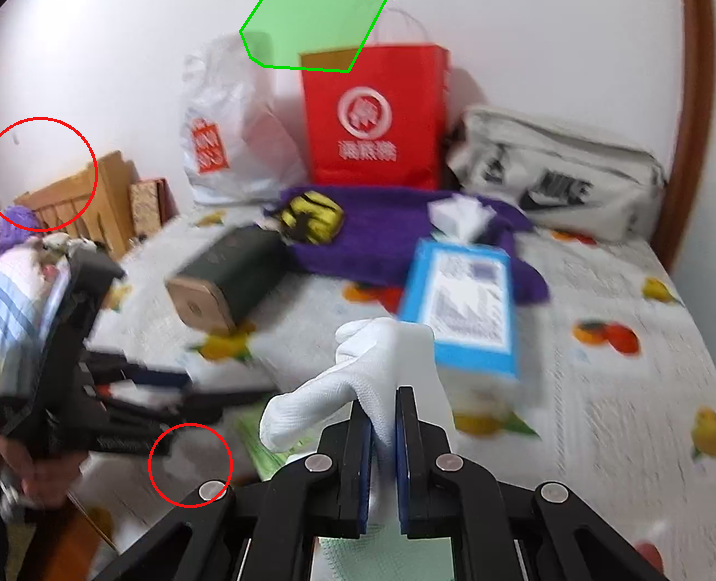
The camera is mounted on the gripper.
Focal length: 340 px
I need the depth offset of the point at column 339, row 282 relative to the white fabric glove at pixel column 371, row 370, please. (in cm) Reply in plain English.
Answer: Roughly 27.1 centimetres.
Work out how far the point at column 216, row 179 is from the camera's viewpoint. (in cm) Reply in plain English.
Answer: Depth: 56.9 centimetres.
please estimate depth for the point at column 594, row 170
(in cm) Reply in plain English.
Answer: Somewhere near 40.4 centimetres.
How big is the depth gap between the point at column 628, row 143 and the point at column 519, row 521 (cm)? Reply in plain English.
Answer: Looks like 31.8 centimetres.
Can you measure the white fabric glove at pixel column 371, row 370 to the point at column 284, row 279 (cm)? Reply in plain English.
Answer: Straight line: 30.2 centimetres.
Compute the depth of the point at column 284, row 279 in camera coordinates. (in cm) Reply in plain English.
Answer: Maybe 40.2 centimetres.
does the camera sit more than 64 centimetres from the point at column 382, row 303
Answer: No
